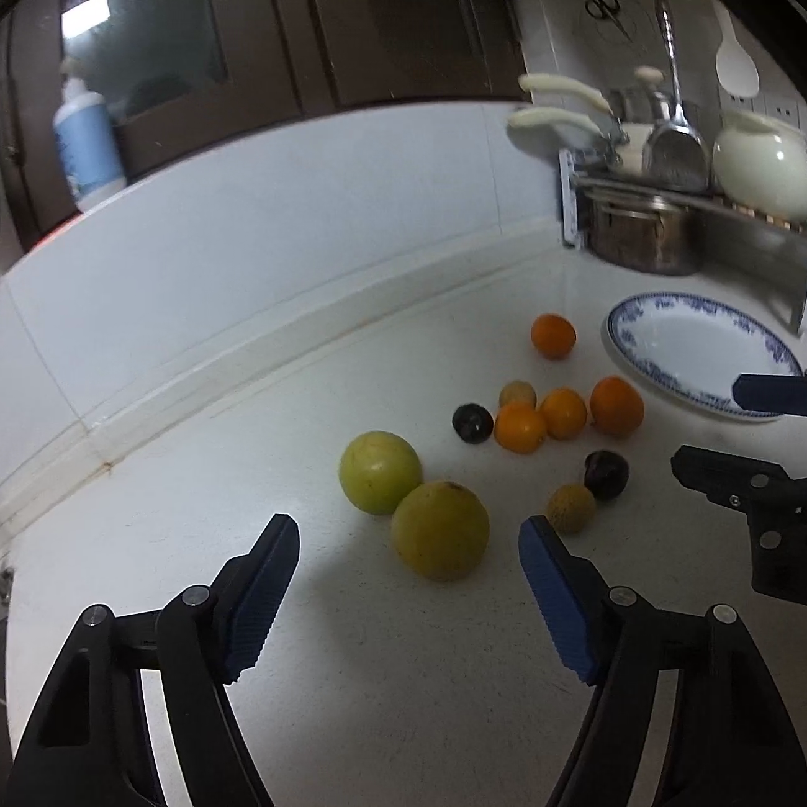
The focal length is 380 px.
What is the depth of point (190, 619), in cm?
6.2
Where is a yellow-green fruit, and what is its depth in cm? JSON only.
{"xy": [442, 522], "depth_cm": 16.5}
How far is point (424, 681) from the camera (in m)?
0.145
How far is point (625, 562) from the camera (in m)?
0.167
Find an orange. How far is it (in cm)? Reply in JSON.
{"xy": [614, 401], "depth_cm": 21.6}
